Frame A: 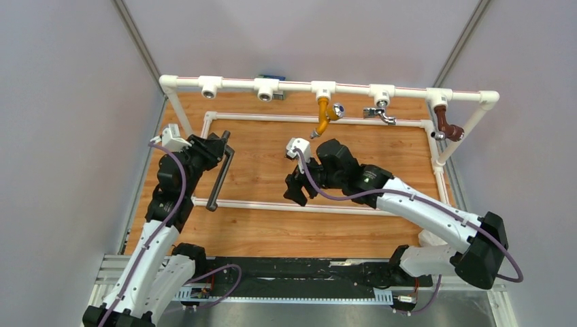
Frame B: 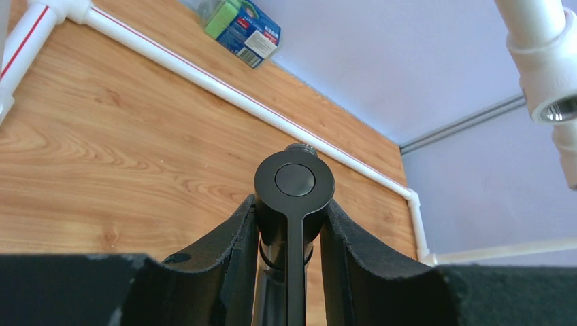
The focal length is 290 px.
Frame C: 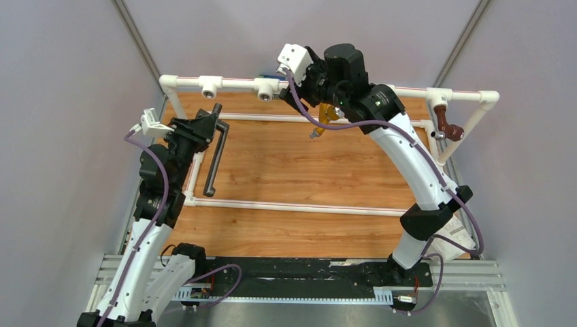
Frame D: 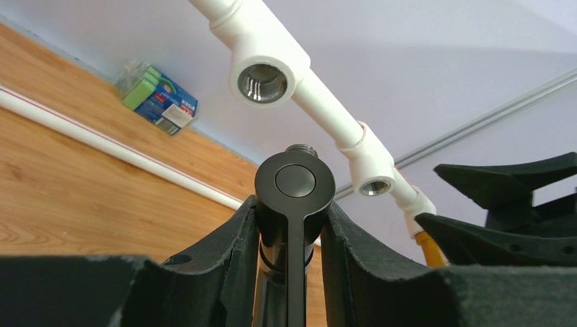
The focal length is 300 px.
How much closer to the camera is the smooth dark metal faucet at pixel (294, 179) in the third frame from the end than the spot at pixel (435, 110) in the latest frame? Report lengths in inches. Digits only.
28.7
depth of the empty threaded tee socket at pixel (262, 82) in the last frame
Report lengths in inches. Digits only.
7.0
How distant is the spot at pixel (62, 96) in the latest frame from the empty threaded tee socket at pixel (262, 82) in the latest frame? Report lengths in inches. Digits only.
18.4
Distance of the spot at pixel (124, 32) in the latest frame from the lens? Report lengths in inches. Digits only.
21.0
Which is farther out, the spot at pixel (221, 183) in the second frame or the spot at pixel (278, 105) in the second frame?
spot at pixel (278, 105) in the second frame
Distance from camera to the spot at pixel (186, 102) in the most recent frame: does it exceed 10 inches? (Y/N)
Y.
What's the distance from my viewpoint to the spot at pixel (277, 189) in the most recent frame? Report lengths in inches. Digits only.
4.2
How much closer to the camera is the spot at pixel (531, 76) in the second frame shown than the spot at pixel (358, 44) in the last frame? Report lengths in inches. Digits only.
17.7
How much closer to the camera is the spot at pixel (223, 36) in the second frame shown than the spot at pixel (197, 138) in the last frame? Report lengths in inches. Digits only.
7.0
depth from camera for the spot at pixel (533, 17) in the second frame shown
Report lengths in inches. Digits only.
6.4
